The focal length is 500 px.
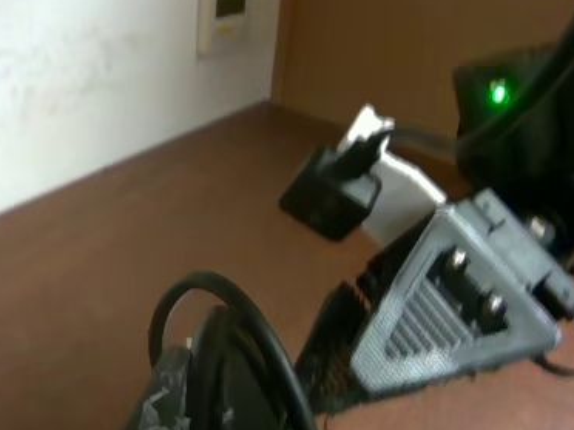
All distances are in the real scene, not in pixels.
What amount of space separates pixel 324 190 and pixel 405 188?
4.0 centimetres

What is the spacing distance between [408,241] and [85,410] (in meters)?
0.325

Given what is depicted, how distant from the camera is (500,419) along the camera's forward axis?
480 mm

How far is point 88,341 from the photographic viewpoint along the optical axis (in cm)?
46.8

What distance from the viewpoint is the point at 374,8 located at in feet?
2.892

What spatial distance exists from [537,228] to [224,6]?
693 mm

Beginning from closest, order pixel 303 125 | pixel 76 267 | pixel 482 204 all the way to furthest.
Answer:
pixel 482 204, pixel 76 267, pixel 303 125

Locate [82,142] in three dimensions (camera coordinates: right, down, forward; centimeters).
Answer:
(-29.3, -10.4, 68.2)

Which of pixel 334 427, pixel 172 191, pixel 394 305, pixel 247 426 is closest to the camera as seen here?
pixel 247 426

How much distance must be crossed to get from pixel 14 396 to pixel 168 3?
57.0 centimetres

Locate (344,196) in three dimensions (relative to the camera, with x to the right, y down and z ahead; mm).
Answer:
(28, -10, 263)

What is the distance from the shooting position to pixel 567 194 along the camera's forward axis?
0.928 ft

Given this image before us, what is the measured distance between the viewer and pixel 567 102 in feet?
0.873

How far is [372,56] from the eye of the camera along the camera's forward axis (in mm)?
919

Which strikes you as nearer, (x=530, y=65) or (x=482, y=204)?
(x=482, y=204)

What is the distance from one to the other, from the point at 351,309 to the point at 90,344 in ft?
1.003

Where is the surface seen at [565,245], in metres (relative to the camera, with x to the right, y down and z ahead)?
(0.140, 0.015, 0.278)

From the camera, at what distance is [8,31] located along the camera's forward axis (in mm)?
527

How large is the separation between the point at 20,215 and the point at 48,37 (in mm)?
230

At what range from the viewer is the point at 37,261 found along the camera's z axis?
0.547 metres

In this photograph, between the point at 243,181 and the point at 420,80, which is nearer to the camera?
the point at 243,181

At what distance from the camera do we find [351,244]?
26.27 inches

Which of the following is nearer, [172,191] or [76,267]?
[76,267]
